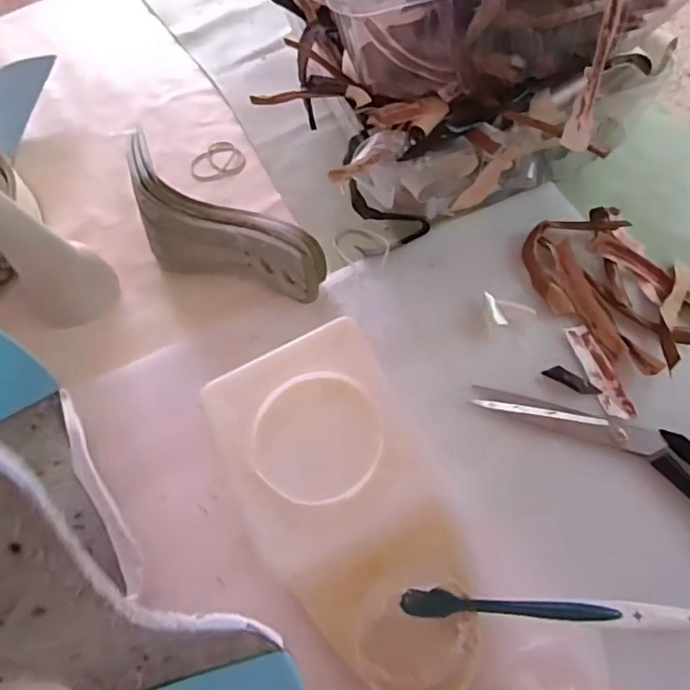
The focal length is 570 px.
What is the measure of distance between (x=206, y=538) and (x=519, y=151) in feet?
1.185

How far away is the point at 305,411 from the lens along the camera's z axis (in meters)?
0.311

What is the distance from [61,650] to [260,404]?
0.432ft

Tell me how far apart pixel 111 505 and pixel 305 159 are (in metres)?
0.335

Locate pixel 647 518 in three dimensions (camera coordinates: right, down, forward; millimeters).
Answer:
(198, 110, 371)

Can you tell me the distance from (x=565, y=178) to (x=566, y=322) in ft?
0.503

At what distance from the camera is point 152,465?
41.3 cm

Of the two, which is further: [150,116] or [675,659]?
[150,116]

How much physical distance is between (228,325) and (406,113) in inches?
8.39

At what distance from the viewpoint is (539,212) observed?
47.3 centimetres

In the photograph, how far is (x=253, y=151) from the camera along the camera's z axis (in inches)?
21.55

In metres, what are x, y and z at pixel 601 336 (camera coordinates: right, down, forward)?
(0.194, -0.008, 0.419)

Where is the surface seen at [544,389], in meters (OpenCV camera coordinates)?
(0.146, 0.030, 0.409)

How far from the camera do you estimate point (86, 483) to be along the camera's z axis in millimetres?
401

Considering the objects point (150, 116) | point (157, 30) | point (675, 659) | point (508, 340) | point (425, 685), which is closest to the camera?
point (425, 685)

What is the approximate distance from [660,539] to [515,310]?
0.179 metres

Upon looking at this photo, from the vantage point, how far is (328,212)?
50.6 cm

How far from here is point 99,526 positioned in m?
0.390

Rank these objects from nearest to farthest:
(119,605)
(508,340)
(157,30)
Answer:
(119,605) < (508,340) < (157,30)

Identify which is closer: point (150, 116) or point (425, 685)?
point (425, 685)

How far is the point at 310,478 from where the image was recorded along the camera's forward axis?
29.4cm

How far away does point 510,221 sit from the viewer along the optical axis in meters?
0.473

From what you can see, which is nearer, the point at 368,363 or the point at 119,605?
the point at 119,605
